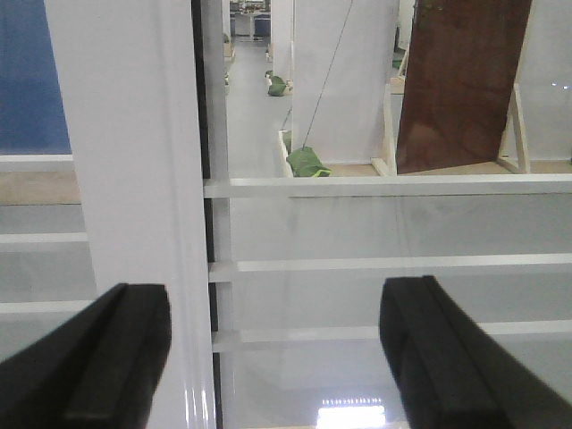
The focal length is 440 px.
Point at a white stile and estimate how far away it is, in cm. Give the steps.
Location: (135, 179)
Edge pixels: (84, 218), (203, 208)
Apparent span = √((203 − 84)² + (218 − 208)²) = 119 px
Actual span ≈ 8.2 cm
Depth = focal length × actual span ÷ apparent span = 440 × 8.2 ÷ 119 = 30.3 cm
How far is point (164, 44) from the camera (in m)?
0.258
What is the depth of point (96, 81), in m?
0.265
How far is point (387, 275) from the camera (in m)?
0.343
